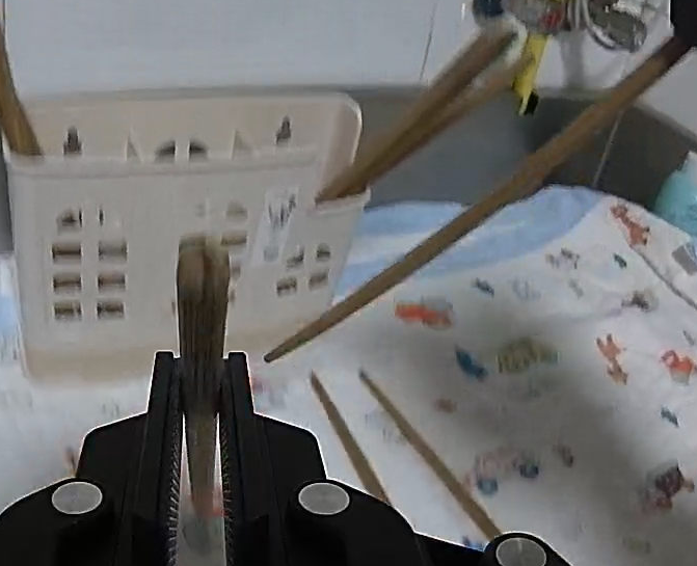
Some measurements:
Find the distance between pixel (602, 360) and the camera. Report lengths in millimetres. 465
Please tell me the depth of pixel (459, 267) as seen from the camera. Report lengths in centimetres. 51.9
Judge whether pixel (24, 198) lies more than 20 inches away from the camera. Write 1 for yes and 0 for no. 0
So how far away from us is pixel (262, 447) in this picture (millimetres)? 96
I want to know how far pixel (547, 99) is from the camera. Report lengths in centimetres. 59.4
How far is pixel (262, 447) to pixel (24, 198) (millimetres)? 210
